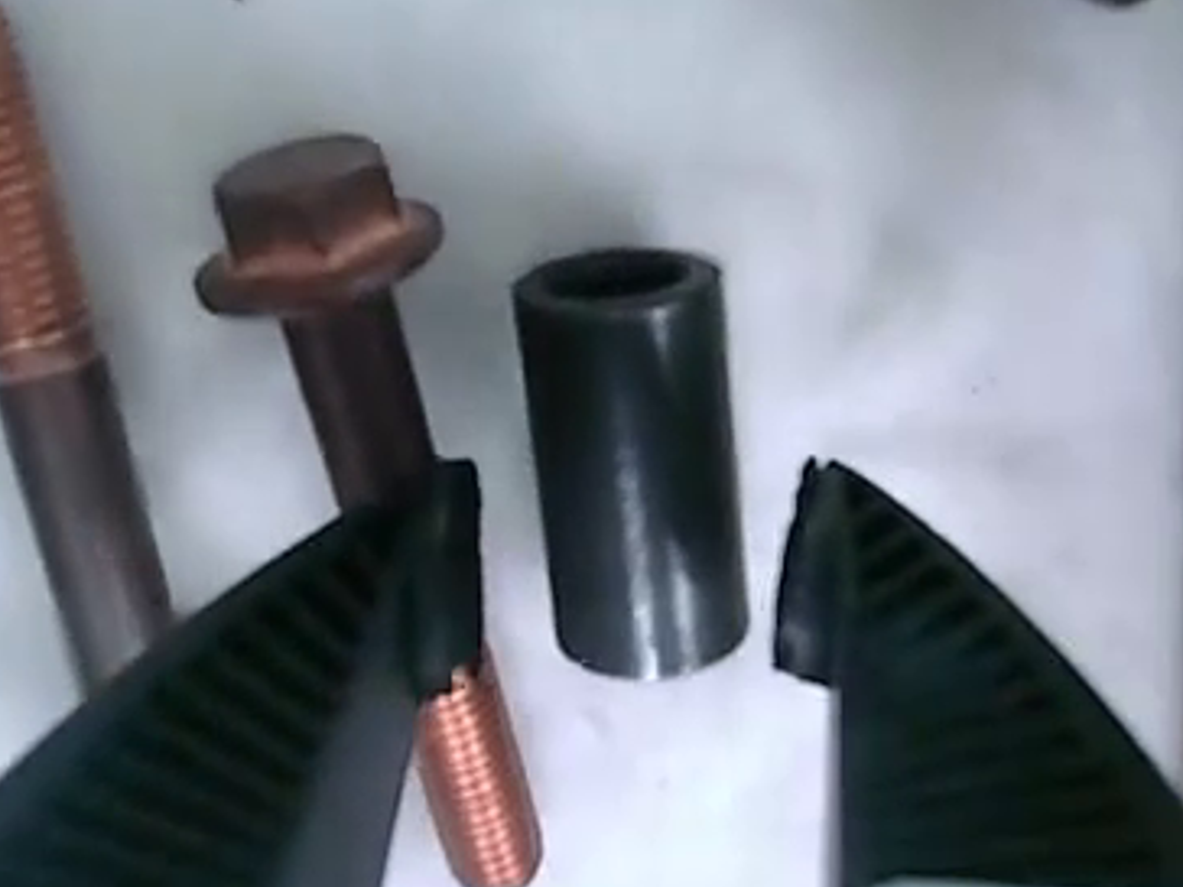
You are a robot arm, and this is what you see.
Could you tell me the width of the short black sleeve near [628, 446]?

0.017 metres

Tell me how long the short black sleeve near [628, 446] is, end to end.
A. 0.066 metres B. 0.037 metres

B

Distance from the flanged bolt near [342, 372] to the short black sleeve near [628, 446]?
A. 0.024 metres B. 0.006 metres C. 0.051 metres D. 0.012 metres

A

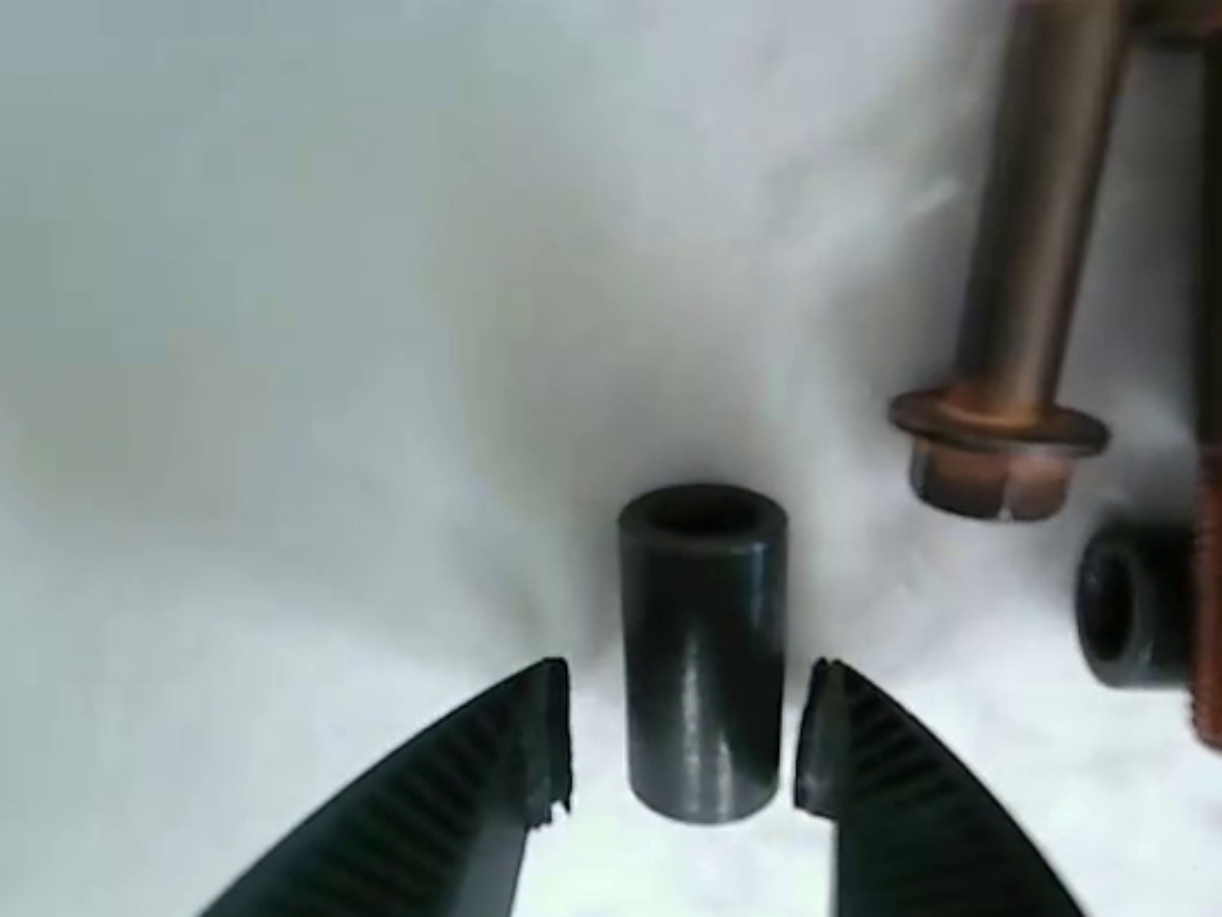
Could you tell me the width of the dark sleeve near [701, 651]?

0.019 metres

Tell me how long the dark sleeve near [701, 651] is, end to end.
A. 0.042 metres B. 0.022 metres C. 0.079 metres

A

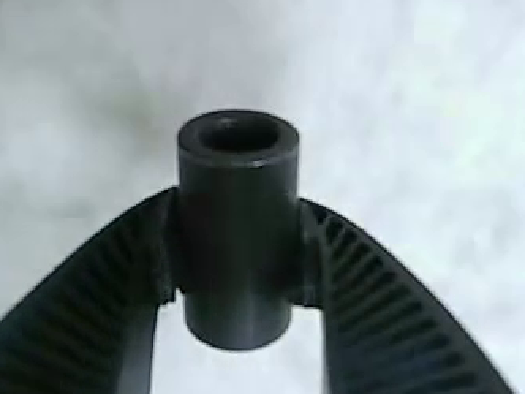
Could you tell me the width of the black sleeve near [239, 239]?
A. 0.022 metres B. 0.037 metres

A

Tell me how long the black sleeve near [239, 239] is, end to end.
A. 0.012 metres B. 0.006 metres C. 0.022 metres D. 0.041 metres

D

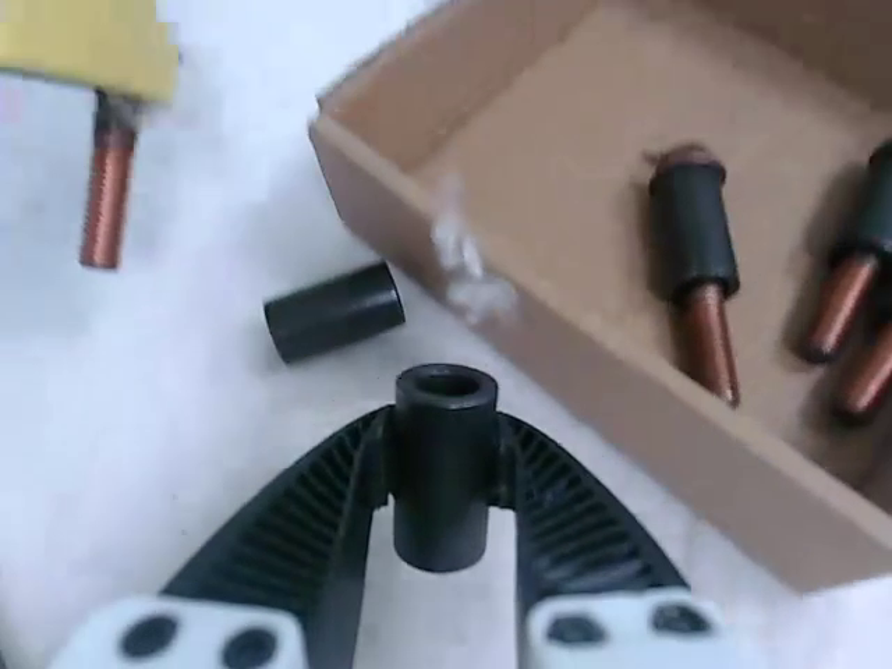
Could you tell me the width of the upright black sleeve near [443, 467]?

0.018 metres

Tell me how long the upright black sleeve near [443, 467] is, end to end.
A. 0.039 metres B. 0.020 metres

A

